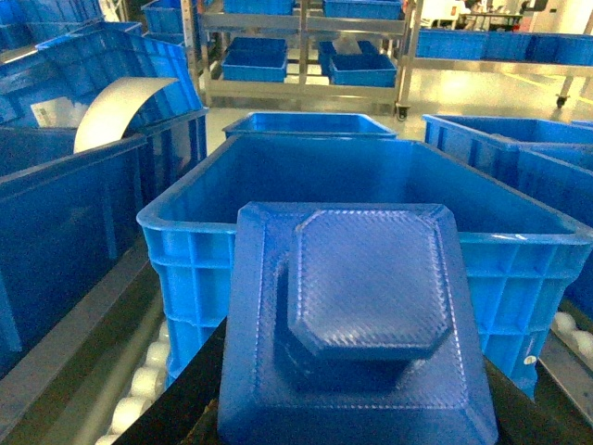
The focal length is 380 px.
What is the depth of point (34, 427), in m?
0.29
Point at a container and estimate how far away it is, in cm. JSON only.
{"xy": [348, 120], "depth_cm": 104.4}
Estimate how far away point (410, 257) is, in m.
0.06
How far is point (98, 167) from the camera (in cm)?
47.4
